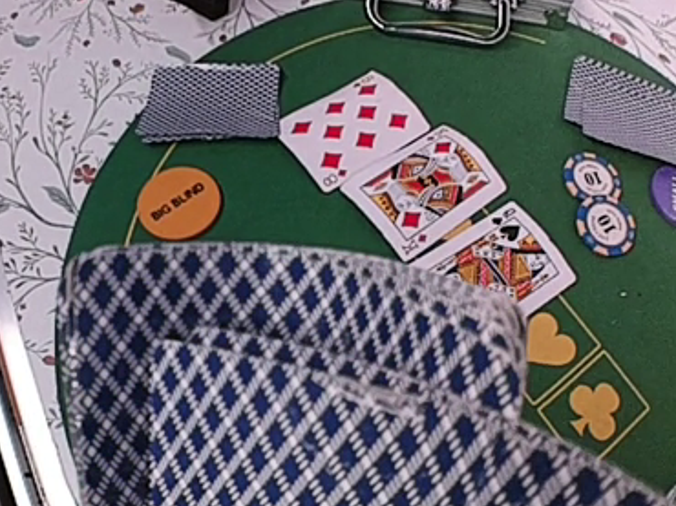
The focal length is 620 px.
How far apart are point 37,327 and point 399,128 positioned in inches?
9.59

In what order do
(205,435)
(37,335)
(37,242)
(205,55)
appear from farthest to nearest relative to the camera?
1. (205,55)
2. (37,242)
3. (37,335)
4. (205,435)

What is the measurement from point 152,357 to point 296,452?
0.020 meters

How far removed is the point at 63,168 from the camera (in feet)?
1.183

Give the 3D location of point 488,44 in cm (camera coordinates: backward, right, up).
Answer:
(-41.7, 10.9, 14.6)

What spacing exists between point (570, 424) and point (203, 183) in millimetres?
244

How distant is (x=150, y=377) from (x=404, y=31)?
0.396 meters

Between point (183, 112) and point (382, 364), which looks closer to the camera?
point (382, 364)

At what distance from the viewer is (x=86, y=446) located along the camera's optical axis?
0.215 feet

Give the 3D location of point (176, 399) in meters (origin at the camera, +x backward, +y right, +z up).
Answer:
(-0.064, -0.017, -0.016)

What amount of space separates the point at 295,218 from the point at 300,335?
28.5 cm

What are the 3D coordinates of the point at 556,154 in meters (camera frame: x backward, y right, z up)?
(-0.384, 0.142, 0.063)

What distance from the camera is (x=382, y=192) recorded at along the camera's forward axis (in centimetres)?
35.7

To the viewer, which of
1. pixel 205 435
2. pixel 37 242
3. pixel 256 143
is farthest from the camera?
pixel 256 143

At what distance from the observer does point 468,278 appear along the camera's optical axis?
33.5cm

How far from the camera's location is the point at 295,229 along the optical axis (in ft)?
1.137

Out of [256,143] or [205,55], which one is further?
[205,55]

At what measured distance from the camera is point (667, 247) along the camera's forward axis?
1.165ft

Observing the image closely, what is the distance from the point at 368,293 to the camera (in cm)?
6.4

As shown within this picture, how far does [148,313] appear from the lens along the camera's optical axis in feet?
0.216

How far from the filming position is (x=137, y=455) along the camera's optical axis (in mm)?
67

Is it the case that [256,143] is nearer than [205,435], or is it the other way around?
[205,435]
